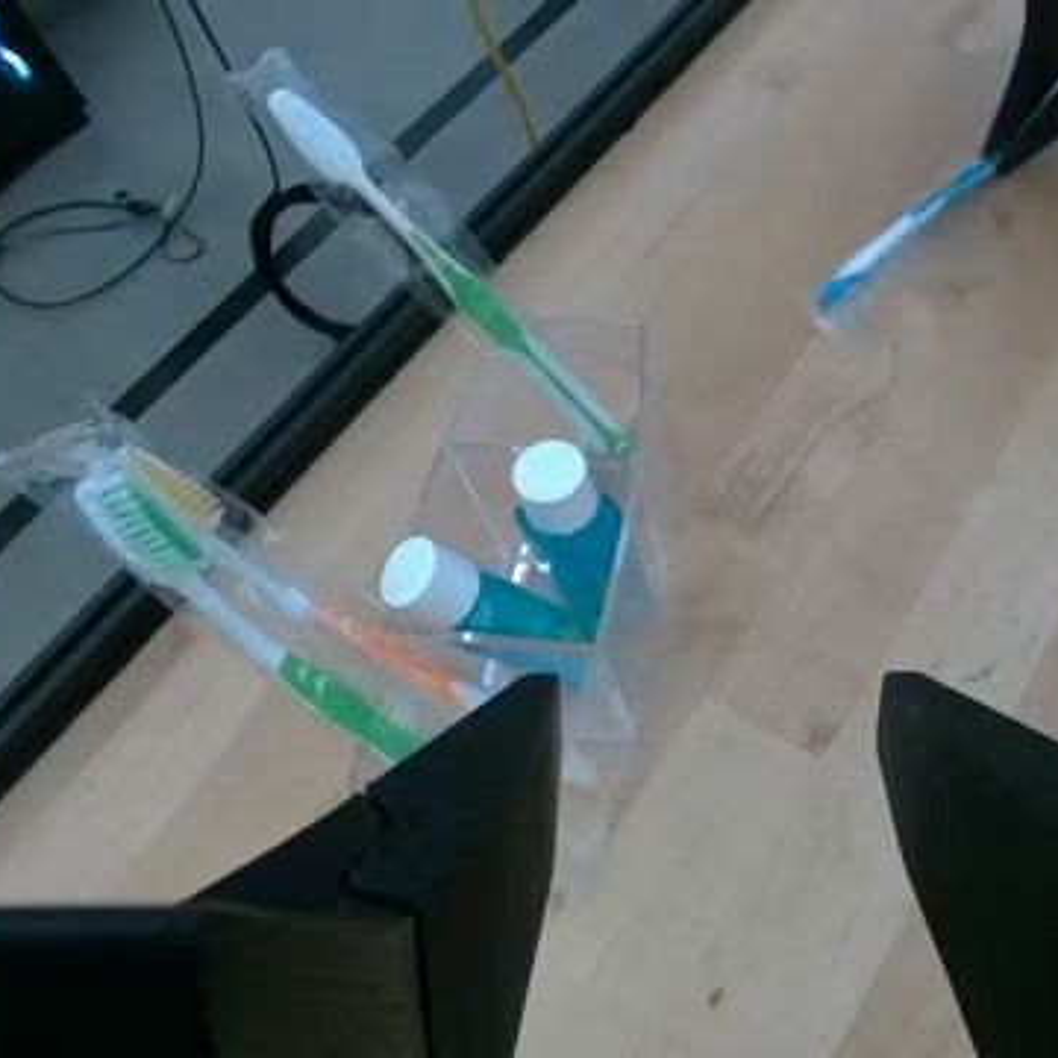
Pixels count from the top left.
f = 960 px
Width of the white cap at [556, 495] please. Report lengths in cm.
About 2.1 centimetres.
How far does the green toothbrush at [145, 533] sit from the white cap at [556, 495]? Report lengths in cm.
About 11.6 centimetres.
